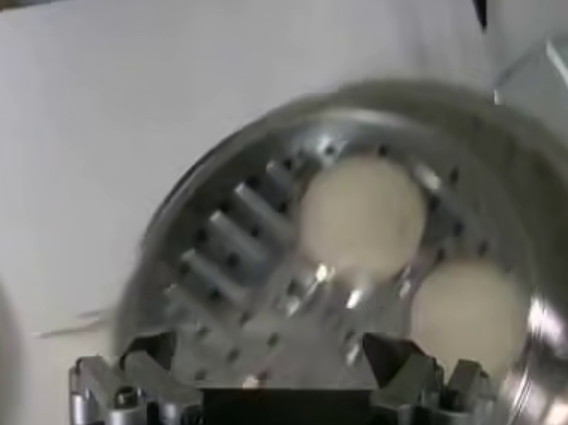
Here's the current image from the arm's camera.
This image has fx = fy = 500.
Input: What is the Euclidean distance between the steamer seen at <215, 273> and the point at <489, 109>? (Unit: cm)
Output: Approximately 17.9 centimeters.
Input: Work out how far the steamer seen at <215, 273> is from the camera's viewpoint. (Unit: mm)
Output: It's about 302 millimeters away.
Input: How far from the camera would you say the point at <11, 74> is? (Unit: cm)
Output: Looks like 40.0 centimeters.
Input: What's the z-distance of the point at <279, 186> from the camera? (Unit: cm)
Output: It's roughly 30.8 centimeters from the lens.
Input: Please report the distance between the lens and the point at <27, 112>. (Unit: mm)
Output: The camera is 404 millimeters from the point at <27, 112>.
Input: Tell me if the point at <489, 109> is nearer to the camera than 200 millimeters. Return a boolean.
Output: false
